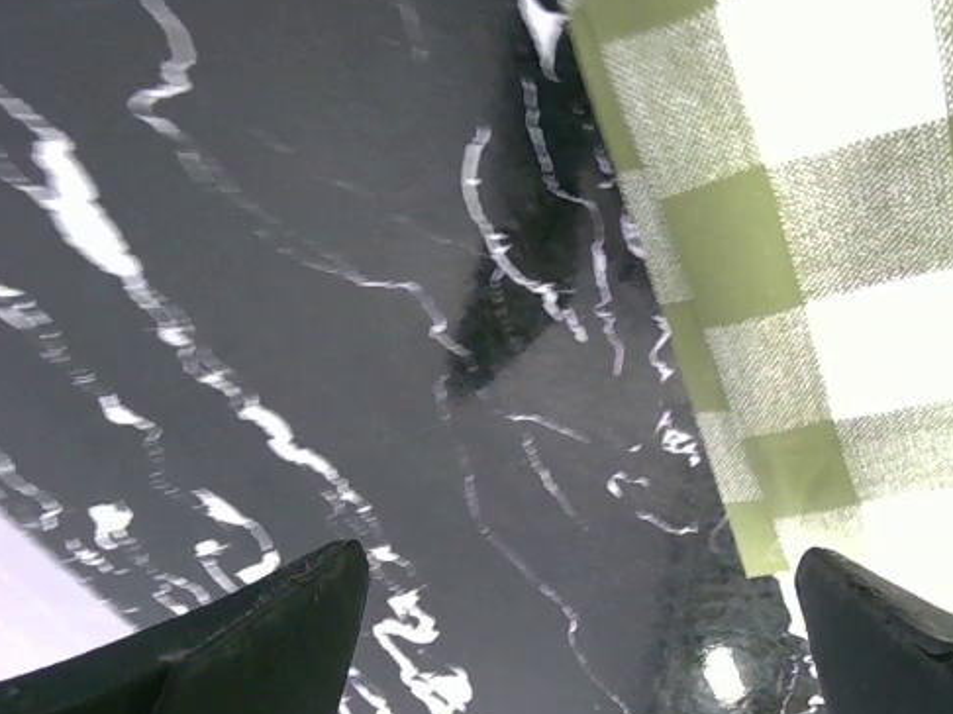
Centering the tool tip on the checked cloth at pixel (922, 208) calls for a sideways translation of 2.0 inches to the right.
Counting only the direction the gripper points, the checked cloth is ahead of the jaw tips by 0.9 inches.
